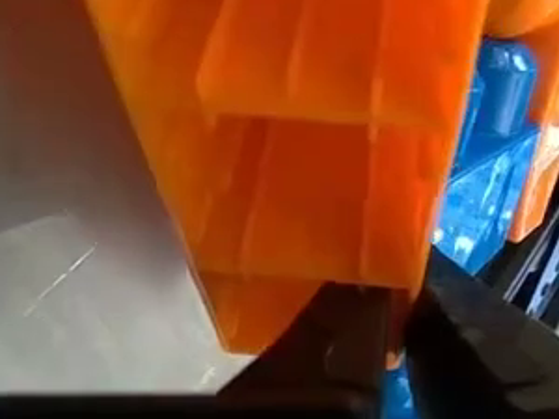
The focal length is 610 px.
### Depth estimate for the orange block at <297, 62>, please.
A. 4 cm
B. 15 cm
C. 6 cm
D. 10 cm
C. 6 cm

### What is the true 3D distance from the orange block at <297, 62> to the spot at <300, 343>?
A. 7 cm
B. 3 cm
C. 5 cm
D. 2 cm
B. 3 cm

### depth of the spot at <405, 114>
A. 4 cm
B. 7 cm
B. 7 cm

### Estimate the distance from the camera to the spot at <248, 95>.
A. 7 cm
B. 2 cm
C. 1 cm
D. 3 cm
A. 7 cm

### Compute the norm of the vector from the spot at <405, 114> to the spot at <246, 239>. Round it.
3 cm

